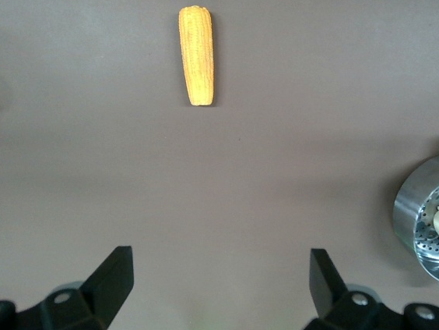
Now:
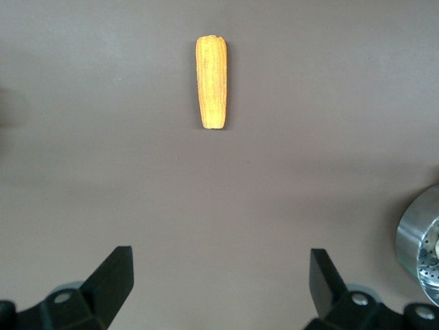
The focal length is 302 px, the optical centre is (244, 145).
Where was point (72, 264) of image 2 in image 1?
[67, 247]
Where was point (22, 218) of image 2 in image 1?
[13, 203]
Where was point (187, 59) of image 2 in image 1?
[171, 33]
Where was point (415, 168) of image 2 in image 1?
[412, 140]
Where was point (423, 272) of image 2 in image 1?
[420, 245]
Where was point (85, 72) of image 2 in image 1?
[65, 50]
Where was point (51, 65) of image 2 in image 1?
[29, 45]
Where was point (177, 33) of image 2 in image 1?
[159, 5]
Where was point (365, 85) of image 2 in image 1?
[359, 54]
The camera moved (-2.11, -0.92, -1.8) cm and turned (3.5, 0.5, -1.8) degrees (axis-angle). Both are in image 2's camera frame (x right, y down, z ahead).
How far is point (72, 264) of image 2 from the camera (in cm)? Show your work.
In image 1: (67, 247)
Lens distortion: small
Corrected for the turn = (67, 247) rotated by (-3.5, -0.5, 1.8) degrees = (56, 263)
Parallax in x = 56 - 72 = -16 px
Pixels from centre = 56 - 244 = -188 px
Depth = (focal length × move right - pixels from centre × move ahead) / parallax = (302 × (-2.11) - (-188) × (-1.8)) / (-16) = (-637.22 - 338.4) / (-16) = -975.62 / (-16) = 61.0 cm
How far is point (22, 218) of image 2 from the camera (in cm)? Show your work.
In image 1: (13, 203)
Lens distortion: small
Corrected for the turn = (13, 203) rotated by (-3.5, -0.5, 1.8) degrees = (4, 215)
Parallax in x = 4 - 22 = -18 px
Pixels from centre = 4 - 244 = -240 px
Depth = (focal length × move right - pixels from centre × move ahead) / parallax = (302 × (-2.11) - (-240) × (-1.8)) / (-18) = (-637.22 - 432) / (-18) = -1069.22 / (-18) = 59.4 cm
